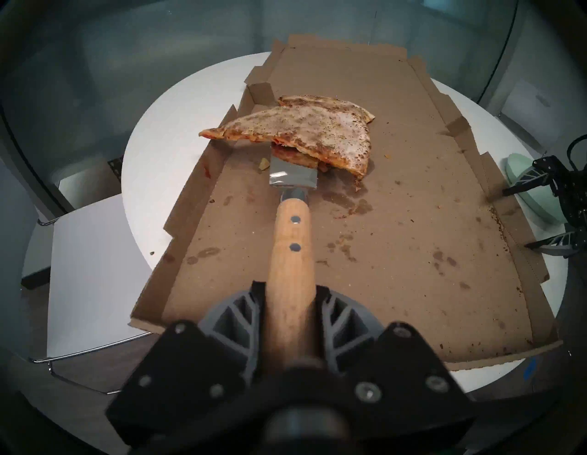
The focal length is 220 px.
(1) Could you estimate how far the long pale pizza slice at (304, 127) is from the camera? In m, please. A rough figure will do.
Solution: Its depth is about 0.23 m.
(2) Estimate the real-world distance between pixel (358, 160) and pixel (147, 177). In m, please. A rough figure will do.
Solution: Best guess: 0.28 m.
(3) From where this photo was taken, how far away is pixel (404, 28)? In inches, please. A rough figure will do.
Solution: I'd estimate 32 in.
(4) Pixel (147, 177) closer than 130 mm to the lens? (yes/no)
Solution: No.
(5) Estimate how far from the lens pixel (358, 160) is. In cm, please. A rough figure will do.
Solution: I'd say 22 cm.
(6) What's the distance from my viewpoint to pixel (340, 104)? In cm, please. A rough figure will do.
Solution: 40 cm.
